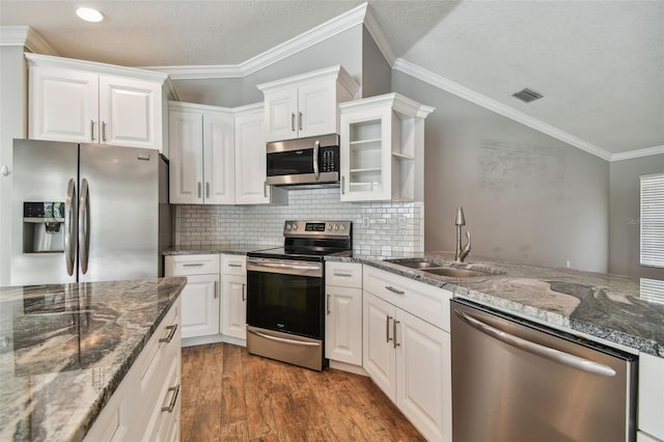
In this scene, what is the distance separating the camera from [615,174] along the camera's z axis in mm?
5320

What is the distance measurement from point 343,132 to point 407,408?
79.7 inches

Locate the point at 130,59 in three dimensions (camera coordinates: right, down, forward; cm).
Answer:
(-219, -175, 329)

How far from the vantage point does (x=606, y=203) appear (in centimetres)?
539

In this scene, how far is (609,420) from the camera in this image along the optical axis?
0.81 metres

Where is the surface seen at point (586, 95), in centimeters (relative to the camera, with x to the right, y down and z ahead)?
(307, -151, 365)

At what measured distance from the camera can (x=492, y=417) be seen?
3.79ft

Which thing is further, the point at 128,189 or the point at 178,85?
the point at 178,85

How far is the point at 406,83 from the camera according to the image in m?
3.71

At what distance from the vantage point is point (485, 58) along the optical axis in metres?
3.28

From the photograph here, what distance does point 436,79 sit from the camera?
3.83 m

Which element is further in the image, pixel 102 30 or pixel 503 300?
pixel 102 30

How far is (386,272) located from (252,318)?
4.51 feet

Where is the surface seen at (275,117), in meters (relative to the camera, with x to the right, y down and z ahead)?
(-0.53, -0.96, 2.81)

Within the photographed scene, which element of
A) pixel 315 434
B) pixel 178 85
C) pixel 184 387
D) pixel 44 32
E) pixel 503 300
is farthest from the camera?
pixel 178 85

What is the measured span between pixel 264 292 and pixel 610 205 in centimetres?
630

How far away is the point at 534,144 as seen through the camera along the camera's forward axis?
445cm

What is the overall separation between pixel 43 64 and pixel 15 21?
0.41 meters

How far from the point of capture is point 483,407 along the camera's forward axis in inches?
46.9

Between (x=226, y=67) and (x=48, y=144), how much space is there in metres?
1.97

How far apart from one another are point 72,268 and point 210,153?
5.07ft

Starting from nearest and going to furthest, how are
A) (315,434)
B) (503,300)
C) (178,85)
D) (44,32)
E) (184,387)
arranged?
(503,300) → (315,434) → (184,387) → (44,32) → (178,85)

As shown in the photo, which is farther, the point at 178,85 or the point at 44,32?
the point at 178,85
